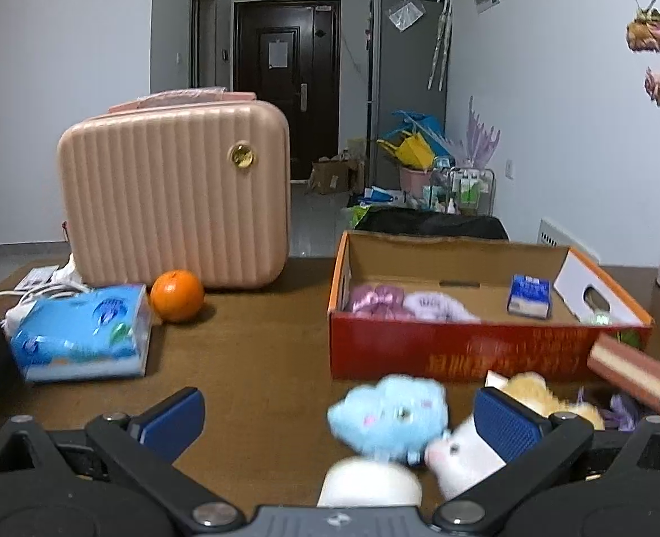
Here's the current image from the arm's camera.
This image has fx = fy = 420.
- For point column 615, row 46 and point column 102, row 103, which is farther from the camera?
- Point column 102, row 103.
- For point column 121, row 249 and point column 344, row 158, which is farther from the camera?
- Point column 344, row 158.
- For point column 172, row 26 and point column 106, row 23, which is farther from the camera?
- Point column 172, row 26.
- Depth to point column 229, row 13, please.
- 3.99 metres.
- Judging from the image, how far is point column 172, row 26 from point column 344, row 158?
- 2.38 metres.
